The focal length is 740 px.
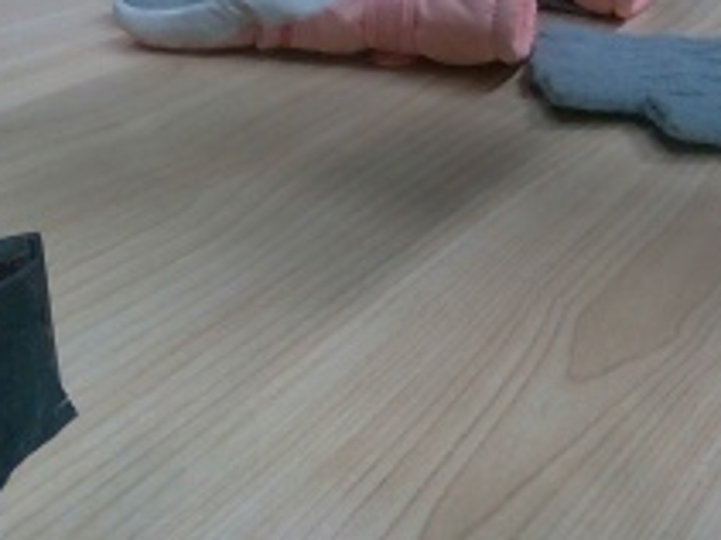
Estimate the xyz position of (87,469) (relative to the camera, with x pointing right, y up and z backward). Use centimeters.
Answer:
(-5.8, -4.2, -15.7)

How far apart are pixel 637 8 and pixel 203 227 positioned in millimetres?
268

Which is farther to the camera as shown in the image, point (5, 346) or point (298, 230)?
point (298, 230)

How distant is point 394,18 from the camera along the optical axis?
0.306m

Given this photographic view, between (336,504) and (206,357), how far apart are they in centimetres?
5.3

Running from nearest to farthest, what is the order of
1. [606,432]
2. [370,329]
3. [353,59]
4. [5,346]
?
1. [5,346]
2. [606,432]
3. [370,329]
4. [353,59]

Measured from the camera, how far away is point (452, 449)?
16.3cm

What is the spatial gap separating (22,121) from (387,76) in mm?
150

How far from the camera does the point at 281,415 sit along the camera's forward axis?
17.0 cm

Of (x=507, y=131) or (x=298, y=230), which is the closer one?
(x=298, y=230)

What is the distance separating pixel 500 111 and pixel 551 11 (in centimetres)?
12.6

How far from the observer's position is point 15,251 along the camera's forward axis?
0.243 feet

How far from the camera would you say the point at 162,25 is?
1.068 ft

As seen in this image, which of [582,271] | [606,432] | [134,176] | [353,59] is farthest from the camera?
[353,59]

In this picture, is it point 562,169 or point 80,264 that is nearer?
point 80,264

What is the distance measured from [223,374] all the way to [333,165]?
10.3 cm

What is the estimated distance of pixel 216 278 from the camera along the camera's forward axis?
0.684 feet

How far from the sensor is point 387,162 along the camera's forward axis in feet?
0.854

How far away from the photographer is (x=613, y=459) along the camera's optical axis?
16.2cm

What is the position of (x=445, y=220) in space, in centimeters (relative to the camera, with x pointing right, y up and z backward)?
(2.7, 1.6, -23.2)

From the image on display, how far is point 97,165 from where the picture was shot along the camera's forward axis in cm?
25.7

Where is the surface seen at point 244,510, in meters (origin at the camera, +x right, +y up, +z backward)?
(-0.023, -0.048, -0.150)

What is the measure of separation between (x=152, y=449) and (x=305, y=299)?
5.9 centimetres
